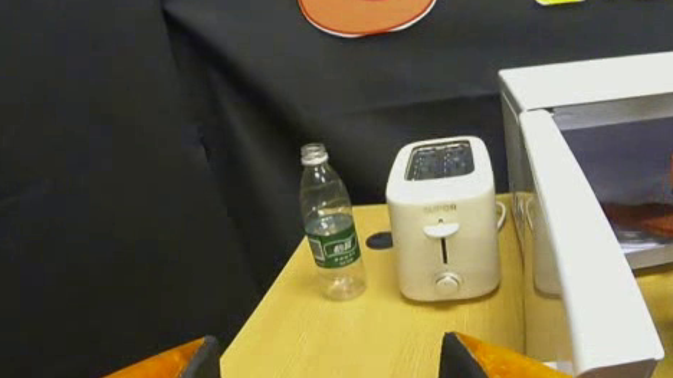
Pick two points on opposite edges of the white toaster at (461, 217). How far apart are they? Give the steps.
True size ≈ 12.0 cm
Opposite edges: (391, 227), (501, 213)
Size in pixels = √((501 − 391)² + (227 − 213)²) = 111 px
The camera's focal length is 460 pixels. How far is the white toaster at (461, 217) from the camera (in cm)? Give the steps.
Depth = focal length × true size / size in pixels = 460 × 12.0 / 111 = 49.7 cm
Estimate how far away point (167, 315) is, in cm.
75.4
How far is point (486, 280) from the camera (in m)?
0.48
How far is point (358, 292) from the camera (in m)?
0.54
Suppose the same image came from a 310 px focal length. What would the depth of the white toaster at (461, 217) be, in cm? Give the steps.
Depth = focal length × true size / size in pixels = 310 × 12.0 / 111 = 33.5 cm
